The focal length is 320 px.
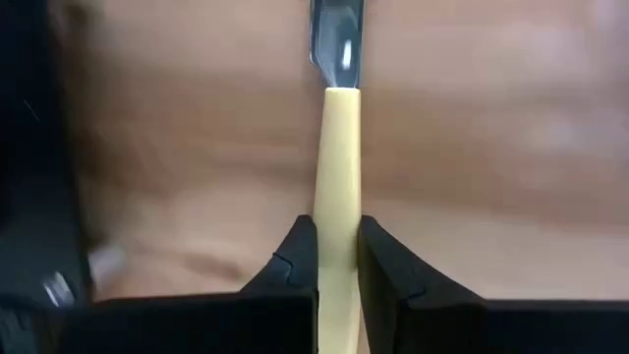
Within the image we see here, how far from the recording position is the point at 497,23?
86mm

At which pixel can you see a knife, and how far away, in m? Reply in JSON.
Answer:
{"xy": [337, 187], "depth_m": 0.100}

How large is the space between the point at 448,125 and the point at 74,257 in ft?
0.447

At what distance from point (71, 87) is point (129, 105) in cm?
2.7

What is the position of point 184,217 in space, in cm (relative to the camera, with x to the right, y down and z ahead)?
(-5.3, 1.5, 12.7)

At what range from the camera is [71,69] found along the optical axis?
12.0 cm

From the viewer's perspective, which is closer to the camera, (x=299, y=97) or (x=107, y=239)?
(x=299, y=97)

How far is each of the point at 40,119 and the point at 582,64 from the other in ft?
0.529

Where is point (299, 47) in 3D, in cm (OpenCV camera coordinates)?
(-0.6, -4.1, 9.9)

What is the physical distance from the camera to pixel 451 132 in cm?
9.6

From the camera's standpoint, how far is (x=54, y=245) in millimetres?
113

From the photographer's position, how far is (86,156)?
13.1 centimetres

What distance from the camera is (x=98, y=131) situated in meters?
0.125

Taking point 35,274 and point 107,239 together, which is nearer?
point 35,274

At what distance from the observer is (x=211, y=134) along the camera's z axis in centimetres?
11.5

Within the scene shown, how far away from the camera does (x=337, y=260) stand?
0.340 feet

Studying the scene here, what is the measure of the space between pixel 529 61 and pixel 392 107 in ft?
0.126
